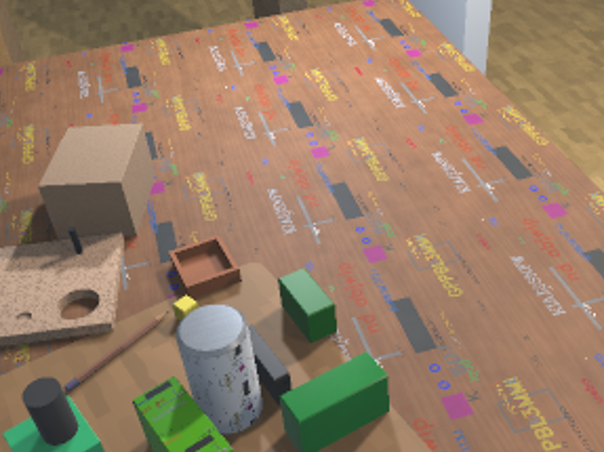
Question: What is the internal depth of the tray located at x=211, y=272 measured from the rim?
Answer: 1.5 cm.

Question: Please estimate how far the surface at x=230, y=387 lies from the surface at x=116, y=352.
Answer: 19.4 cm.

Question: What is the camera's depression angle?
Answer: 38 deg.

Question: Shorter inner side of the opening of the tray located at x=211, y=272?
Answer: 5.5 cm.

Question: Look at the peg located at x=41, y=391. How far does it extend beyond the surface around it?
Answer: 5.4 cm.

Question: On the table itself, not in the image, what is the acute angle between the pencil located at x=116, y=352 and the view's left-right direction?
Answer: 49 deg.

